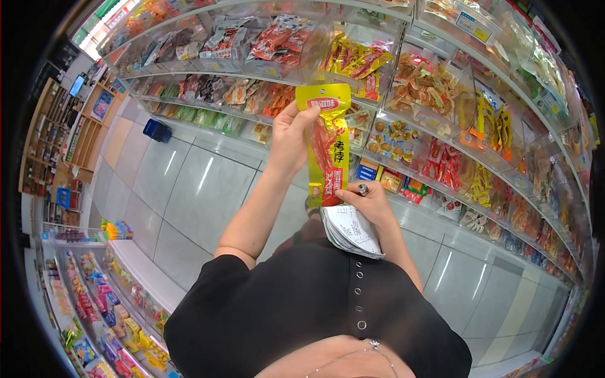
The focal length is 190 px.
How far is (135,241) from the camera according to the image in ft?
4.45

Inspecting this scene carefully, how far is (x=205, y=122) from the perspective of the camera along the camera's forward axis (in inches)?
43.65

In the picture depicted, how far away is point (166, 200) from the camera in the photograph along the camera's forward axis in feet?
4.70

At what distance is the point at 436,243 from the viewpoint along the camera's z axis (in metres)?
1.21

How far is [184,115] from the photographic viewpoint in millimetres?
1150

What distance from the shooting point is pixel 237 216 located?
0.33m

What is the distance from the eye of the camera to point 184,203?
139.8cm

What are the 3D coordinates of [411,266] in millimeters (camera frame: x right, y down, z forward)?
(221, 156, 354)

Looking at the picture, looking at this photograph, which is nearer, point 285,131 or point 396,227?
point 285,131

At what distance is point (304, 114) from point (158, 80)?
1522mm

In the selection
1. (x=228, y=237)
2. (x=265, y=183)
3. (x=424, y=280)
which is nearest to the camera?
(x=265, y=183)

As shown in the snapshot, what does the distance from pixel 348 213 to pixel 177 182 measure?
1.69 metres

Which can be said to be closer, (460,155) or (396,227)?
(396,227)

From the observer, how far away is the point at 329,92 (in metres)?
0.24

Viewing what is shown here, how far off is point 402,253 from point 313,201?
21.7cm

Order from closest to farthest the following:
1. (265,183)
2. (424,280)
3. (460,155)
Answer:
(265,183)
(460,155)
(424,280)

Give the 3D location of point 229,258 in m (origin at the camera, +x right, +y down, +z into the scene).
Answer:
(-0.134, 0.111, 0.295)

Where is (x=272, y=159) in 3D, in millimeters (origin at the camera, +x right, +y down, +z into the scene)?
(-54, -50, 286)

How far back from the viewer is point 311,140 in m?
0.31

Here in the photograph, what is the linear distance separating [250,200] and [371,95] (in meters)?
0.46

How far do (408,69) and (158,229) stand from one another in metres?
2.06

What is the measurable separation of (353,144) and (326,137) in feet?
1.69

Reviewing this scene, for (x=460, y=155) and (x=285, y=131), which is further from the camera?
(x=460, y=155)
